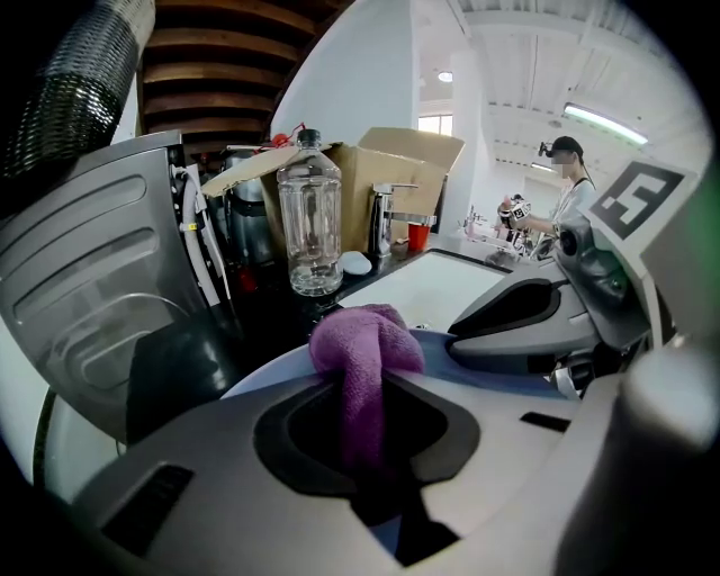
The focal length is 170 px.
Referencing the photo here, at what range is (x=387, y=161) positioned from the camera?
348 mm

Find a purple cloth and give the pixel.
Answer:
(362,358)

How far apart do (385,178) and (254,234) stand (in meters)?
1.029

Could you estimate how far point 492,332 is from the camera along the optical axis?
0.325 feet

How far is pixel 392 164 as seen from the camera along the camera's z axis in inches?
14.31

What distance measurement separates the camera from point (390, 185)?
33.9 cm

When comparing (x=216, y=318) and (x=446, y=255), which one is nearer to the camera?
(x=216, y=318)

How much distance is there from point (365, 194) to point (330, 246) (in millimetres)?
209

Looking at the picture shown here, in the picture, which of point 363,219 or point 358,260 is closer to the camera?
point 358,260

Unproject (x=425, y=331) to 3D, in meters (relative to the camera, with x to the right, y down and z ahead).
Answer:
(0.054, 0.036, 0.138)

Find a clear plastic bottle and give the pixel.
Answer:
[309,216]

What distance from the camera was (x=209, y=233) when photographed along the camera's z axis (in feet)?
0.954

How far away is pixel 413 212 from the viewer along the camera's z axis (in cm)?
53.0

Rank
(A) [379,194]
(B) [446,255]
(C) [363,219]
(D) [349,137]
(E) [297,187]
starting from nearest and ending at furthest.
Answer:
(E) [297,187]
(A) [379,194]
(C) [363,219]
(B) [446,255]
(D) [349,137]

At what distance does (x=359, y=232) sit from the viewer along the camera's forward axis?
1.346 ft

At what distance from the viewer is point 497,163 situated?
112.59 inches

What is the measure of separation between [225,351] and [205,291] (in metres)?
0.239

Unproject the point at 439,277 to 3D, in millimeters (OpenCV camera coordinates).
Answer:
(178, -27, 370)

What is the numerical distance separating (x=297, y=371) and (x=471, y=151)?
6.237ft
